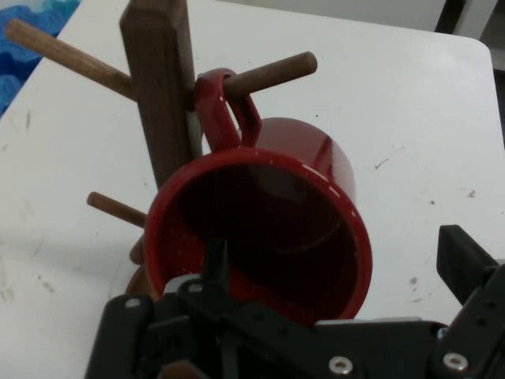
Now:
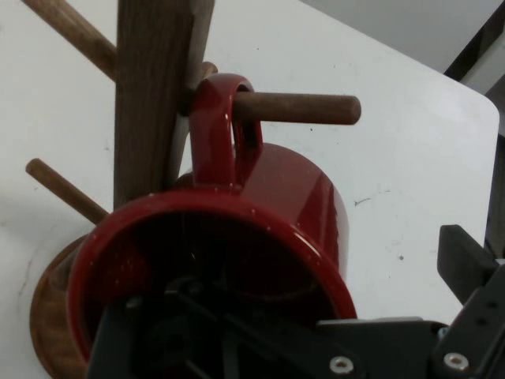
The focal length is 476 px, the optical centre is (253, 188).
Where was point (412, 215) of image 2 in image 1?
[432, 163]
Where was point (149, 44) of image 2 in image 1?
[151, 61]
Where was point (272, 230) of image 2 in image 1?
[277, 165]
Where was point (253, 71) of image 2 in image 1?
hidden
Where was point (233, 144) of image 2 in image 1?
[233, 117]
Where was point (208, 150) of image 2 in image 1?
[215, 126]
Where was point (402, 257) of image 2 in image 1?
[433, 202]
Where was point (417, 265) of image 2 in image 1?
[450, 205]
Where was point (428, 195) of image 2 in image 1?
[442, 140]
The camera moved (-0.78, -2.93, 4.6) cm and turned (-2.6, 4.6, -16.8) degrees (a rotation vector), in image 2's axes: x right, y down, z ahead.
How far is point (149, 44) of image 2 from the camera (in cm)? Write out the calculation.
Same point in image 1: (151, 61)
Lens distortion: small
With the camera's turn undone = (151, 61) rotated by (2.6, -4.6, 16.8) degrees = (155, 5)
Disparity in y = 5 - 44 = -39 px
Pixels from centre = 5 - 188 = -183 px
Depth = (focal length * move down - pixels from centre * move ahead) / disparity = (476 * (-2.93) - (-183) * 4.6) / (-39) = (-1394.68 - (-841.8)) / (-39) = -552.88 / (-39) = 14.2 cm
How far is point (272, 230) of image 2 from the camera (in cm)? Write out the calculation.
Same point in image 1: (277, 165)
Lens distortion: small
With the camera's turn undone = (277, 165) rotated by (2.6, -4.6, 16.8) degrees = (248, 146)
Disparity in y = 146 - 230 = -84 px
Pixels from centre = 146 - 188 = -42 px
Depth = (focal length * move down - pixels from centre * move ahead) / disparity = (476 * (-2.93) - (-42) * 4.6) / (-84) = (-1394.68 - (-193.2)) / (-84) = -1201.48 / (-84) = 14.3 cm
